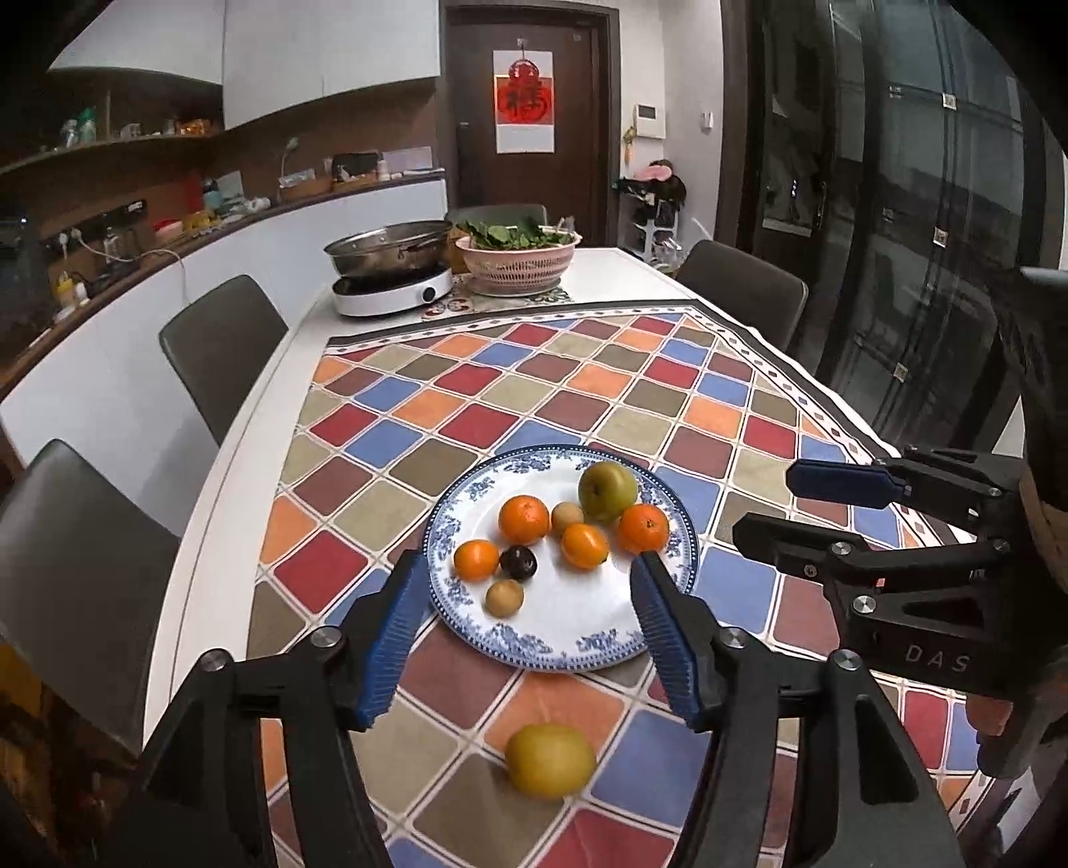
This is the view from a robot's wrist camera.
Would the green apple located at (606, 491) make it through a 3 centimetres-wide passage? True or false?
false
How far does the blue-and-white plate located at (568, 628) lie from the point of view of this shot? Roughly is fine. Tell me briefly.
26 centimetres, roughly.
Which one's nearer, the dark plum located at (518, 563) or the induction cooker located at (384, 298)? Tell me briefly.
The closer one is the dark plum.
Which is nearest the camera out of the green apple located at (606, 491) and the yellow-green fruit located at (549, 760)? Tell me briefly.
Going with the yellow-green fruit.
